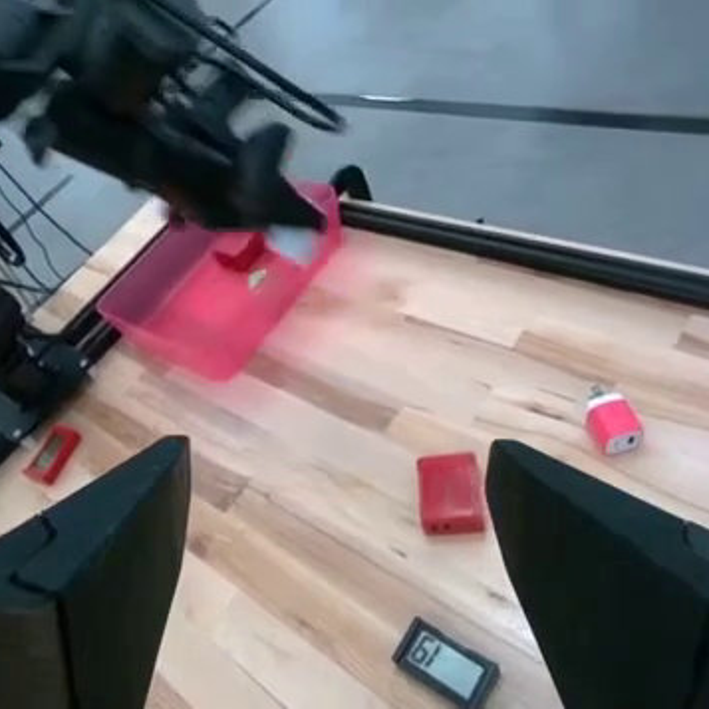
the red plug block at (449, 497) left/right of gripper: Right
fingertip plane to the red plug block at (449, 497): 12.6 in
